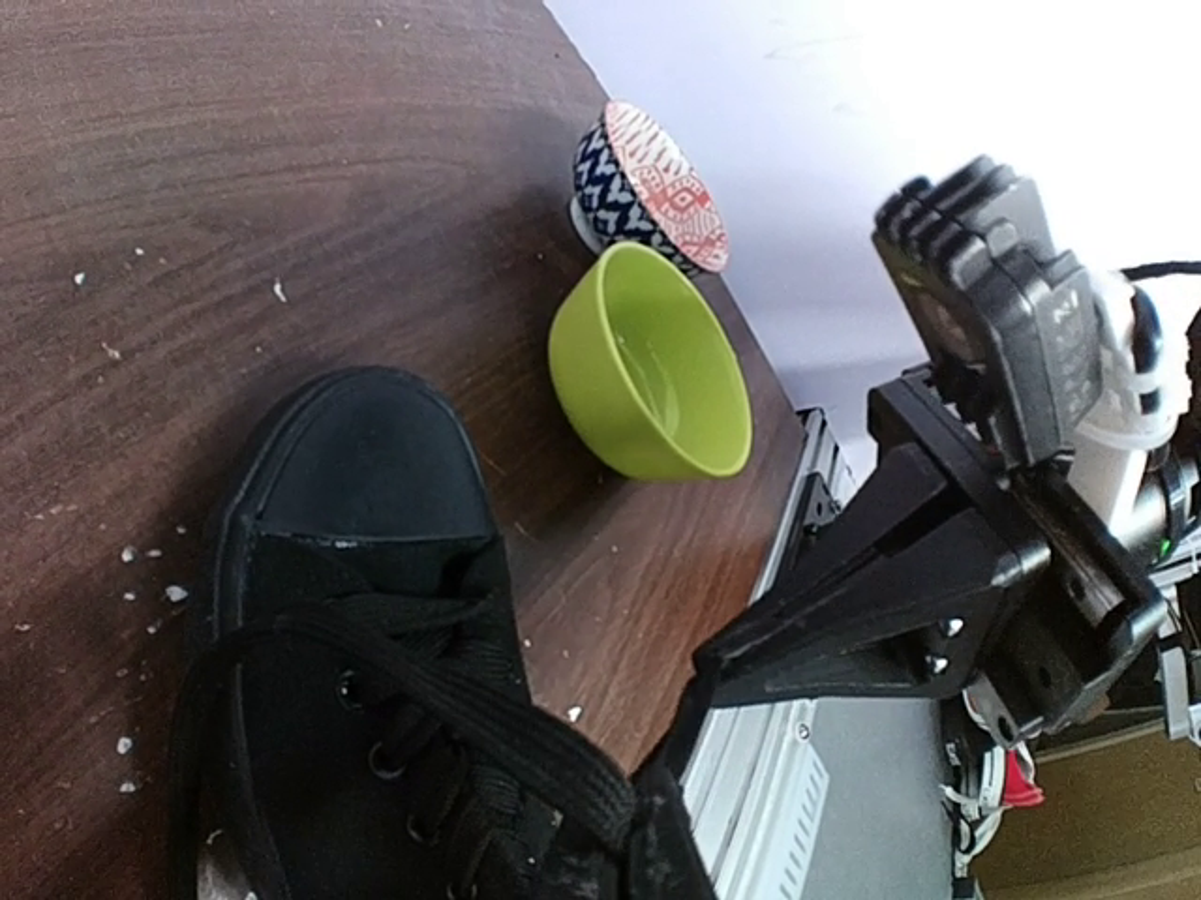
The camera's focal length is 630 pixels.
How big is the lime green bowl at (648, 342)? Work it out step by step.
Actual size ≈ 9.4 cm
Edges: (591, 266), (697, 477)
Size in the image = √((697 - 591)² + (477 - 266)²) = 236 px
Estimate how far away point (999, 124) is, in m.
0.418
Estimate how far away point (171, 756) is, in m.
0.111
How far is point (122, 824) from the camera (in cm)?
9.7
